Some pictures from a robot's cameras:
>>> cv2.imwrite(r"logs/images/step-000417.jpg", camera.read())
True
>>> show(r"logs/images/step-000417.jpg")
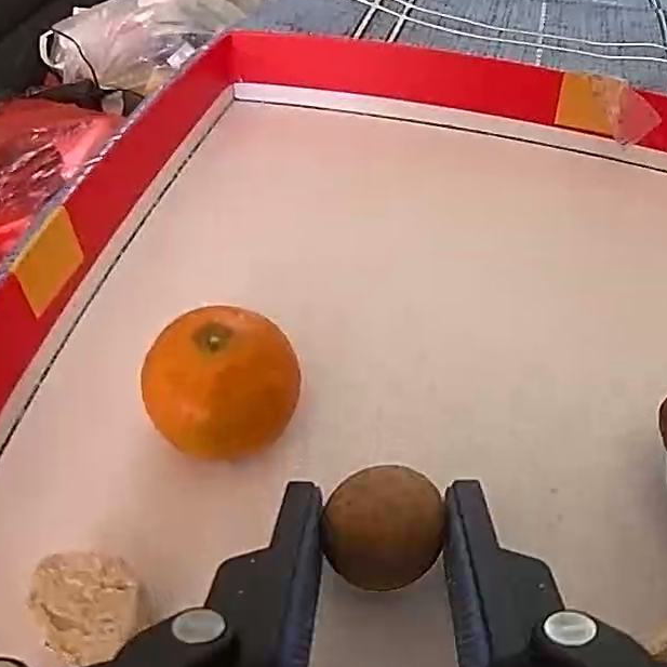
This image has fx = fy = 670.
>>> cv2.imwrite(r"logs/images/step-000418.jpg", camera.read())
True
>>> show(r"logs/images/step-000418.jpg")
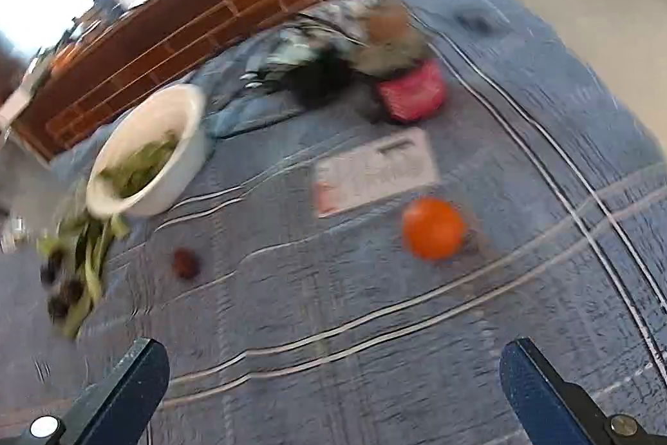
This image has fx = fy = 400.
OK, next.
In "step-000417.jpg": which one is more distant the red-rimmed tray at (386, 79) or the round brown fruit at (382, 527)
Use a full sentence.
Of the red-rimmed tray at (386, 79) and the round brown fruit at (382, 527), the more distant from the viewpoint is the red-rimmed tray.
